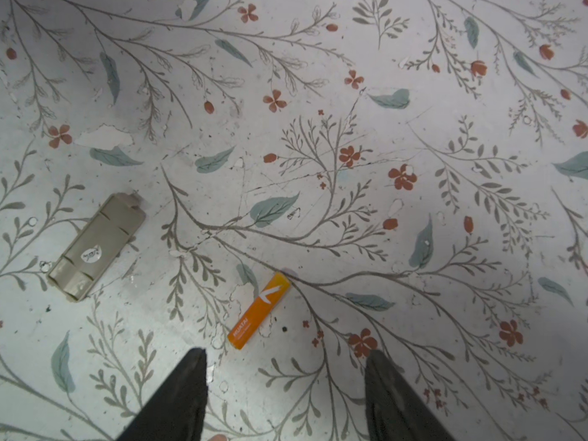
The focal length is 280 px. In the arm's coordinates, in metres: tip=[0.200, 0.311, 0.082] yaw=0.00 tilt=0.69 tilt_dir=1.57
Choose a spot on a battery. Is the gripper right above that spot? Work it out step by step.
Battery: pixel (258, 311)
Spot straight below the gripper: (282, 327)
Error right in the image ≈ -0.013 m
Error up in the image ≈ 0.009 m
Image right, in the arm's axes = (cos(yaw), sin(yaw)) = (cos(0.00), sin(0.00)) = (1.000, 0.000)
Image up, in the arm's axes = (-sin(yaw), cos(yaw)) = (0.000, 1.000)
Move = error right * image right + error up * image up = -0.013 * (1.000, 0.000) + 0.009 * (0.000, 1.000) = (-0.013, 0.009) m
New position = tip + move = (0.200, 0.311) + (-0.013, 0.009) = (0.187, 0.320) m
Length of the move = sqrt((-0.013)^2 + 0.009^2) = 0.016 m
Lined up (within 0.02 m)? 0.016 < 0.02, so yes
